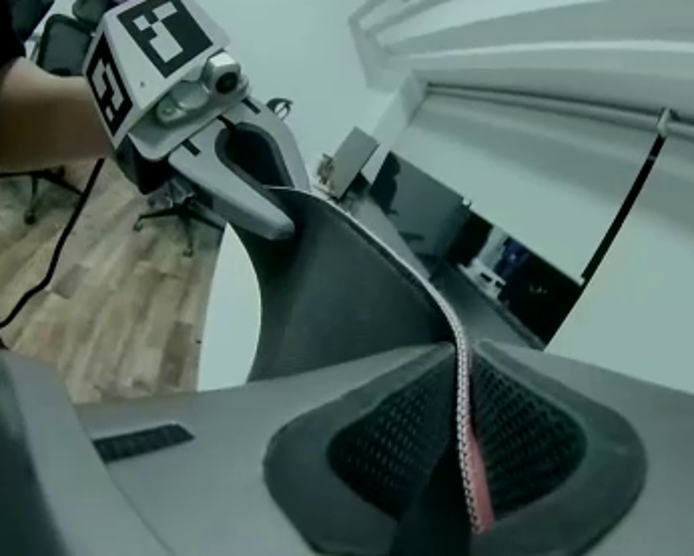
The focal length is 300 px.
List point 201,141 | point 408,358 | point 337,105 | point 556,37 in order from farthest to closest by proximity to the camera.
1. point 337,105
2. point 556,37
3. point 201,141
4. point 408,358

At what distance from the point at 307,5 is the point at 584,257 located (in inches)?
116.48

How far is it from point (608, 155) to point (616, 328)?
57.8cm

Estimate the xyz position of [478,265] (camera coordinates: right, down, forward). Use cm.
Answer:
(53.8, -3.4, 119.9)

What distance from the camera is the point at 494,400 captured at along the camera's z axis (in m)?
0.10

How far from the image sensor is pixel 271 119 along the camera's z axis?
0.24 meters

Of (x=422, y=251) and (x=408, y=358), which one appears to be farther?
(x=422, y=251)

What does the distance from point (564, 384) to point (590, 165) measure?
1080 mm

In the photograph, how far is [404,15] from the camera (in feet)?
5.01

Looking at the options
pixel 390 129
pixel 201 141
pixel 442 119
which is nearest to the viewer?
pixel 201 141

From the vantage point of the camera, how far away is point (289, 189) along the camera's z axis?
0.22m

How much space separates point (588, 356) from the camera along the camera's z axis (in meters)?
0.68

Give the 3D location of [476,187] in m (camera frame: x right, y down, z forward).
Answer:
(0.584, -0.408, 1.271)

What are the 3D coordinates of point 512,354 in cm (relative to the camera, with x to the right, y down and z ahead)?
(5.4, 2.9, 9.6)

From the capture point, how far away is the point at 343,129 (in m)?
2.72

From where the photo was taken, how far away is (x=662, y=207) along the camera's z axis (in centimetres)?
51.4

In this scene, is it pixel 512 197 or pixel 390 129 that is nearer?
pixel 512 197

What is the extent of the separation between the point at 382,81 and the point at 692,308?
111.00 inches

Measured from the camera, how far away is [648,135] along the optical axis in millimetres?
546

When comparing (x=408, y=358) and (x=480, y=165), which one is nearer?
(x=408, y=358)

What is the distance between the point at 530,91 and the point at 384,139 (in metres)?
1.31

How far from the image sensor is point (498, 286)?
1.07 m

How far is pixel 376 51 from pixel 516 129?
6.692ft
